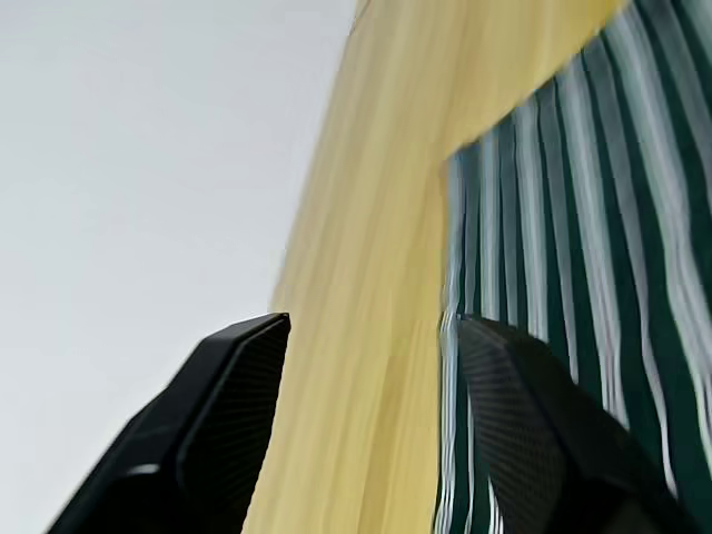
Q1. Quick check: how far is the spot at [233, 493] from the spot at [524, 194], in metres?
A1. 0.255 metres or so.

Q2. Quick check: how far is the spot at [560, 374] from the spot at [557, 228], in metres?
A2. 0.181 metres or so.

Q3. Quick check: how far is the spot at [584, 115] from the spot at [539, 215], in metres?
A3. 0.069 metres or so.

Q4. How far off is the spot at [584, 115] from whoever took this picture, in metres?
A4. That's 0.221 metres.

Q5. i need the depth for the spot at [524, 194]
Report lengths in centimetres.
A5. It's 24.6 centimetres away.

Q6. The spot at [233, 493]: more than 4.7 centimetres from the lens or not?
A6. yes

